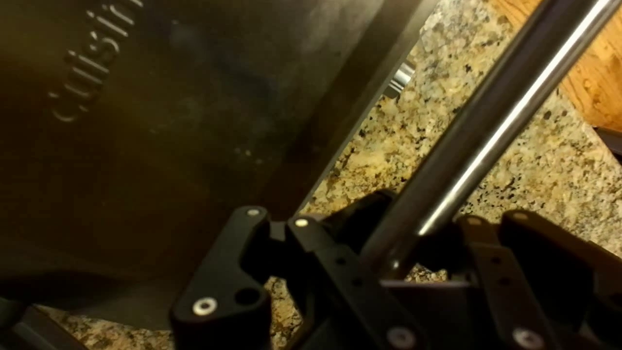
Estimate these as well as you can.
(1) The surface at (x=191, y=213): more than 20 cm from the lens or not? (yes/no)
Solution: no
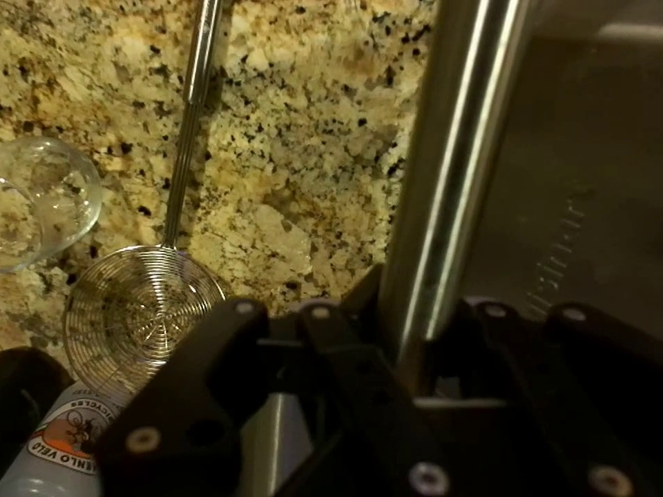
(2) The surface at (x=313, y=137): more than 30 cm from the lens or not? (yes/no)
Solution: yes
